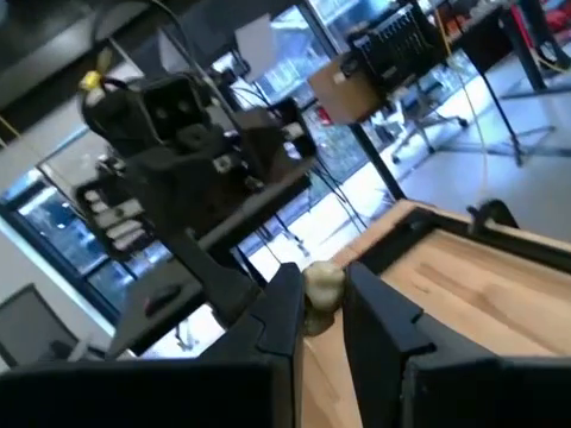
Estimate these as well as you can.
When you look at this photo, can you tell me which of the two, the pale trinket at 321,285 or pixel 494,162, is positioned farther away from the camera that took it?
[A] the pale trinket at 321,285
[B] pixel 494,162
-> B
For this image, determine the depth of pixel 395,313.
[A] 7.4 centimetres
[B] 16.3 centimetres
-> A
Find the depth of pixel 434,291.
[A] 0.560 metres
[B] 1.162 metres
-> A
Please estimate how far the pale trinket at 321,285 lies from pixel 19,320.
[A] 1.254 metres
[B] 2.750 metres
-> B
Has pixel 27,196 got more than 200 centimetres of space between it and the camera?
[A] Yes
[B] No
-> A
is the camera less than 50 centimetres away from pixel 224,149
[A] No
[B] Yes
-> B
